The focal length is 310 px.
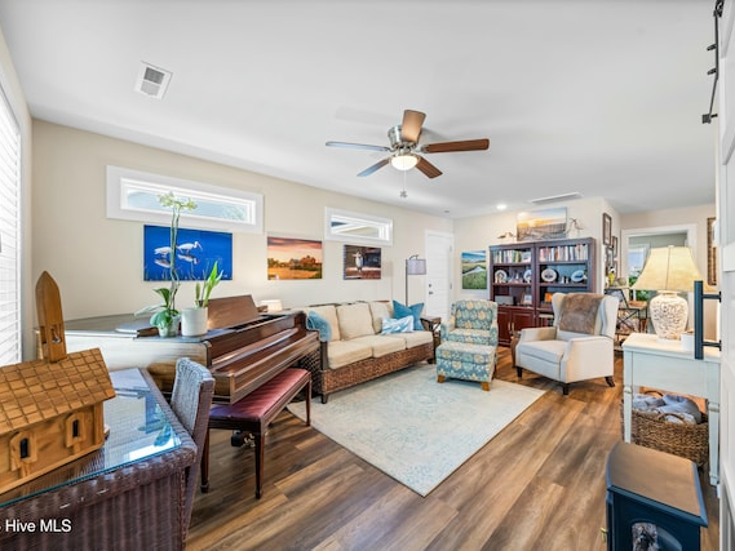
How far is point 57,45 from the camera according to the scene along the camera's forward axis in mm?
1731

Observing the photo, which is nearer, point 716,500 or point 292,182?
point 716,500

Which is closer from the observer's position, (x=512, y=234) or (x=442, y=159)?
(x=442, y=159)

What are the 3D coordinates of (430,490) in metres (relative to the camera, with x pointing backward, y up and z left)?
(-1.86, -1.29, -0.38)

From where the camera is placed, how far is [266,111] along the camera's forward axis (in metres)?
2.40

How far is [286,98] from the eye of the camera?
2.22 metres

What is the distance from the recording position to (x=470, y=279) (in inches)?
259

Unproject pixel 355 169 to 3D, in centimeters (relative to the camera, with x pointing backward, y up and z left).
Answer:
(-366, 124, 14)

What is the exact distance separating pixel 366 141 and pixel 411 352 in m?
2.62

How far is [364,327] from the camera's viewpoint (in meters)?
4.24

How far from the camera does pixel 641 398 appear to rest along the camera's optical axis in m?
2.41

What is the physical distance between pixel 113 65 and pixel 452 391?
383cm

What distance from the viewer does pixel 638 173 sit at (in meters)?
3.74

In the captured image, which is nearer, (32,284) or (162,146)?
(32,284)

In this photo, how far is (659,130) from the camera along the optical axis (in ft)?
8.66

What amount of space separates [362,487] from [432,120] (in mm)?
2671

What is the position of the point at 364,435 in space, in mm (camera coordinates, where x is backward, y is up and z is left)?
(-2476, -1274, 21)

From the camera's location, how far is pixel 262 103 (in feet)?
7.52

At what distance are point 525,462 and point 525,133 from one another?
2615 millimetres

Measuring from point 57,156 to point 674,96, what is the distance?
15.5ft

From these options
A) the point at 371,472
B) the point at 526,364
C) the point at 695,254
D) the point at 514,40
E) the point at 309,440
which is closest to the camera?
the point at 514,40

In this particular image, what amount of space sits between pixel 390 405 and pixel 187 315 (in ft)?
6.63

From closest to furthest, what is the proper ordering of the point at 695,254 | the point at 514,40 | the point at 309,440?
the point at 514,40 → the point at 309,440 → the point at 695,254
